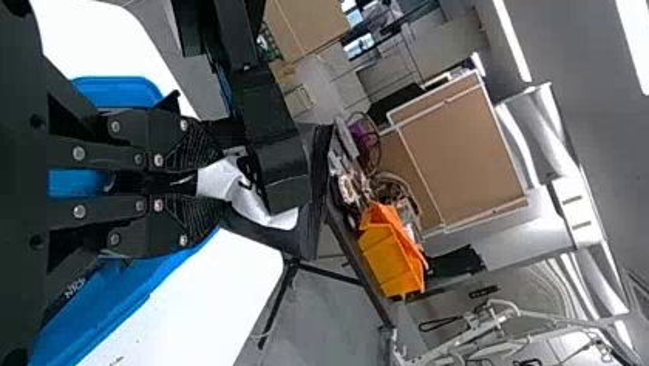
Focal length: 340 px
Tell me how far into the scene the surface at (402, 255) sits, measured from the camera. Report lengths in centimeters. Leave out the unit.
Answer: 126.0
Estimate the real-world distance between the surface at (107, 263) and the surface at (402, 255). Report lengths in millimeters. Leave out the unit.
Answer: 1043
